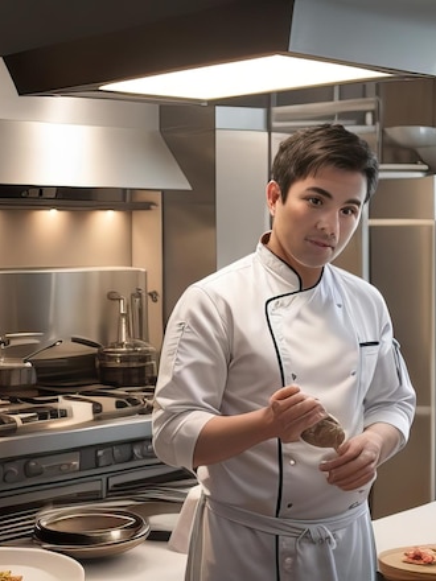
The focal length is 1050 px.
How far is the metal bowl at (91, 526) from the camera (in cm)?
203.3
